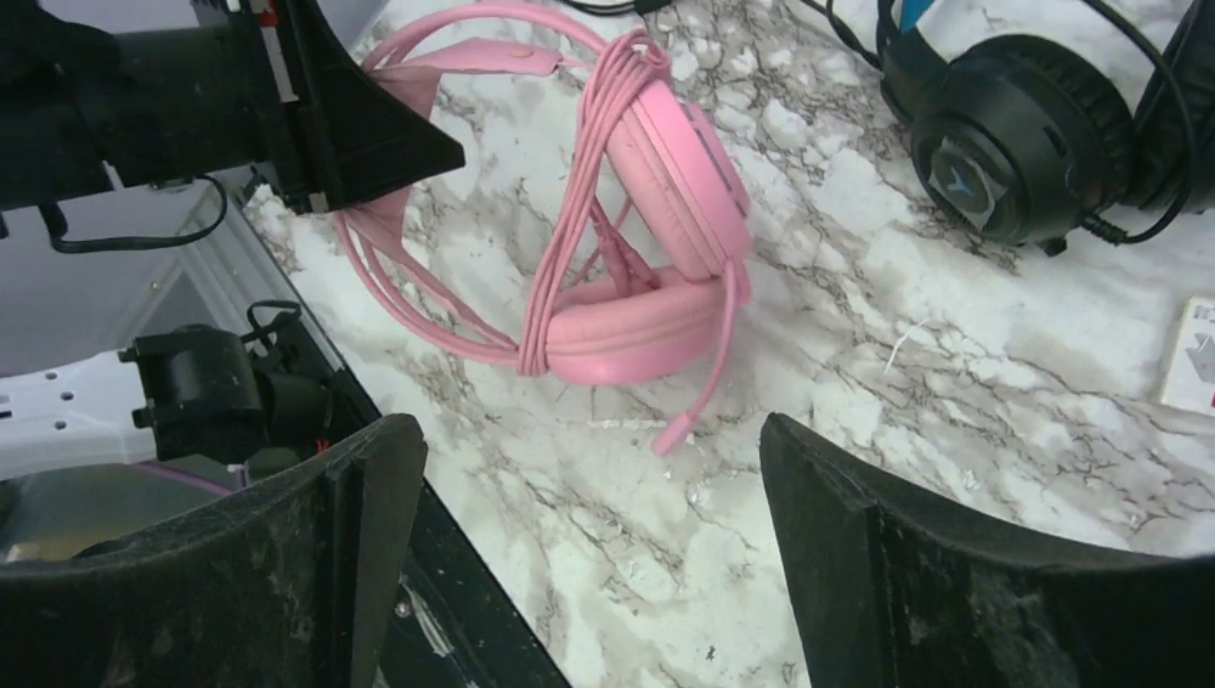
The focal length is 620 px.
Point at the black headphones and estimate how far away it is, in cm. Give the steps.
Position in the image: (1035, 151)
Opposite edges: (1009, 36), (1009, 244)
Size in pixels = 244 - 36 = 208 px
Real size ≈ 9.5 cm
Depth = focal length * real size / size in pixels = 620 * 9.5 / 208 = 28.3 cm
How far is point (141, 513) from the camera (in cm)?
62.2
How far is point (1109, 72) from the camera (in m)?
0.337
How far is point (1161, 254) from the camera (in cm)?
31.8
